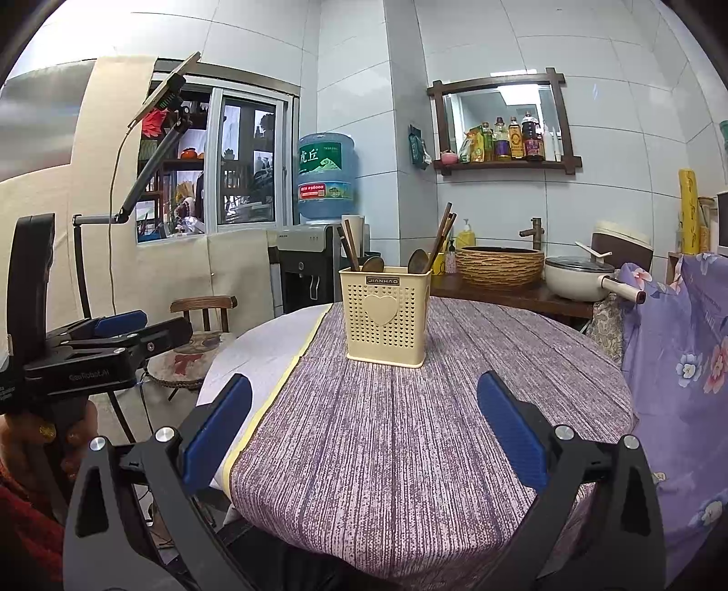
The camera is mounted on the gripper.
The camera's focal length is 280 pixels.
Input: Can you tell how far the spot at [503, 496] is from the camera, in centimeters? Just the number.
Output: 17.7
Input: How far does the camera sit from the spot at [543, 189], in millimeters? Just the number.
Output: 1057
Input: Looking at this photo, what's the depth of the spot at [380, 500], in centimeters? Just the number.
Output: 19.4
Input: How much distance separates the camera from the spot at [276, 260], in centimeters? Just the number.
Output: 125.5
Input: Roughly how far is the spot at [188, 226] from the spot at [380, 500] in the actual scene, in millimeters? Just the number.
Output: 1235
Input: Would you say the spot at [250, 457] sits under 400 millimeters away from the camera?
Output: yes
